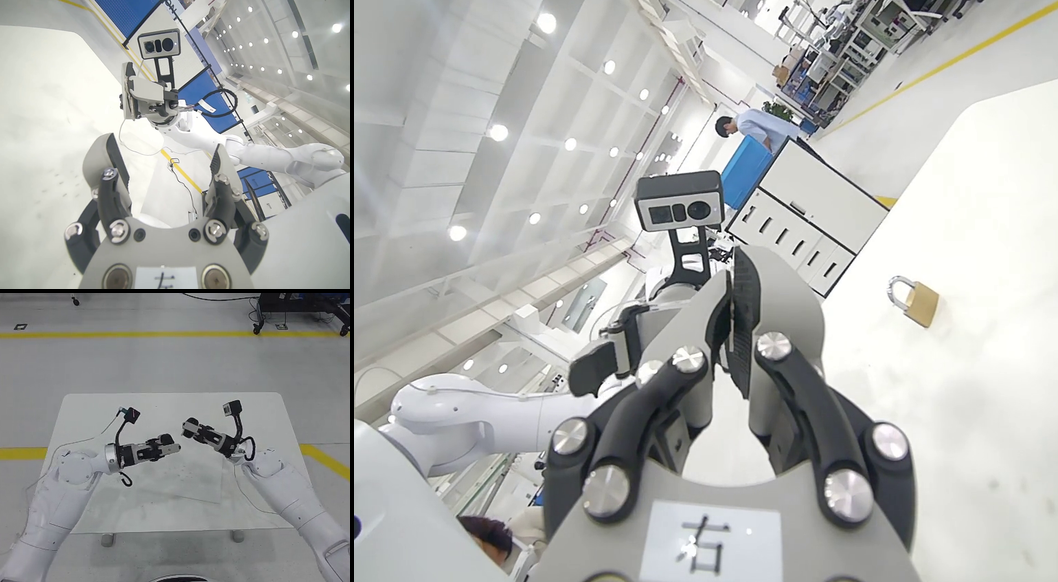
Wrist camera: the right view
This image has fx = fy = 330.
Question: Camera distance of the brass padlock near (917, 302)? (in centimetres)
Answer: 37.0

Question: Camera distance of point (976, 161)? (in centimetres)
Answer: 42.4

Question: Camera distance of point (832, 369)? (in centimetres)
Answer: 51.2

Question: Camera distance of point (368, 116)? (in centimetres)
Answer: 246.6

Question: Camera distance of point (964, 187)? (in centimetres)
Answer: 42.8

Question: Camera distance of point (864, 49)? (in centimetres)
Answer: 440.9

